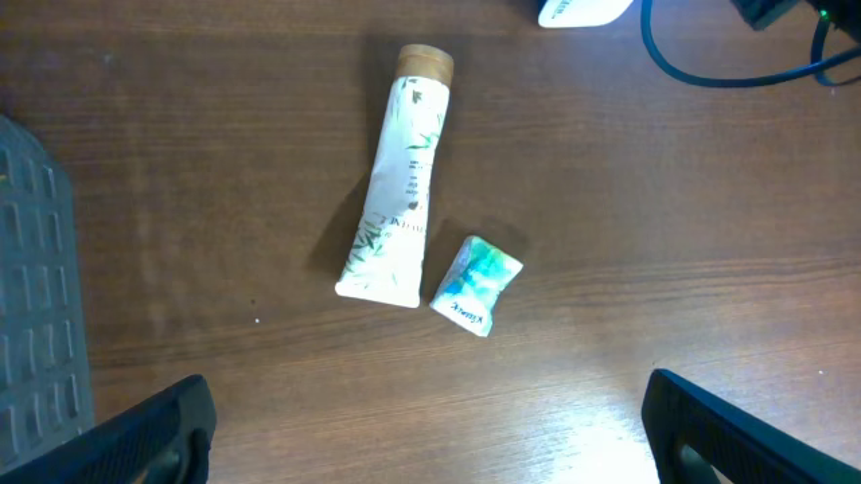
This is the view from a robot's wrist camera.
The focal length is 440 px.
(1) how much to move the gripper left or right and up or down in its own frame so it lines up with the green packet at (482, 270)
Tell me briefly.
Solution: Move 4.2 cm right and 10.9 cm down.
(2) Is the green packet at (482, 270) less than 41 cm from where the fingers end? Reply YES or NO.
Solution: YES.
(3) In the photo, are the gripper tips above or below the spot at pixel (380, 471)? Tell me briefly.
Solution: In the photo, the gripper tips are above the spot at pixel (380, 471).
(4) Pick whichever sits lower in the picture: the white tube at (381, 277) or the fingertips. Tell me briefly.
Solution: In the picture, the fingertips appear lower than the white tube at (381, 277).
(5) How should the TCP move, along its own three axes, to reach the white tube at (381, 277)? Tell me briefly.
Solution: Shift 4.1 cm left, 10.9 cm down and 23.5 cm forward.
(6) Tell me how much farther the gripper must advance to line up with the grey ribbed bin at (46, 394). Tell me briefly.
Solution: 11.9 cm forward.
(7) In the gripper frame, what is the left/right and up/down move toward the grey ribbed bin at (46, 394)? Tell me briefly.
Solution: You'd move 22.8 cm left and 12.1 cm down.
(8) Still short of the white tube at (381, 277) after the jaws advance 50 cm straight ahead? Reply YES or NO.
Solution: NO.
